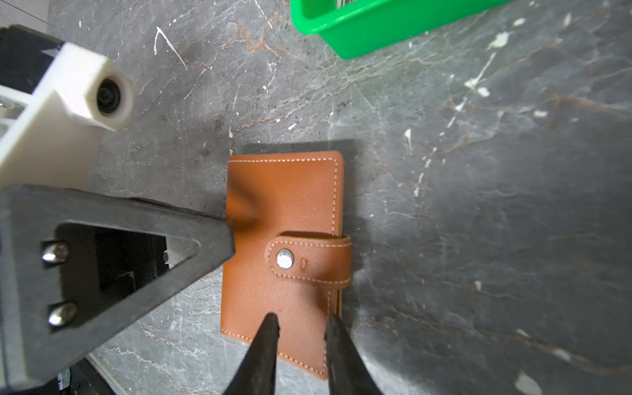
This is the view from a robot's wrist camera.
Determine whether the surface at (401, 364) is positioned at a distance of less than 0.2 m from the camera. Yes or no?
Yes
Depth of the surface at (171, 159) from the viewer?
~0.20 m
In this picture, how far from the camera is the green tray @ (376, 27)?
~0.10 m
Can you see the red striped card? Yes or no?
No
